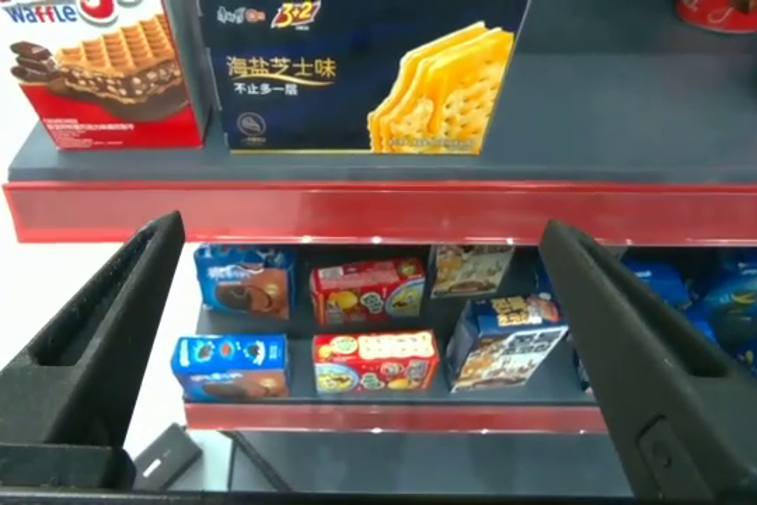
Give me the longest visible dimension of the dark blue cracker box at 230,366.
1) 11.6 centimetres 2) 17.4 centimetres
1
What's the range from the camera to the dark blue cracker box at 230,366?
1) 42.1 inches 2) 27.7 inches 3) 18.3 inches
3
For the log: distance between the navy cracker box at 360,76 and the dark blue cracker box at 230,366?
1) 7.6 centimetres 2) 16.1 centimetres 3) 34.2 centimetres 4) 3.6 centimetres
3
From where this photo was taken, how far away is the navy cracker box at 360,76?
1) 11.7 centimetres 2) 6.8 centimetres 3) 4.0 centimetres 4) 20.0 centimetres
4
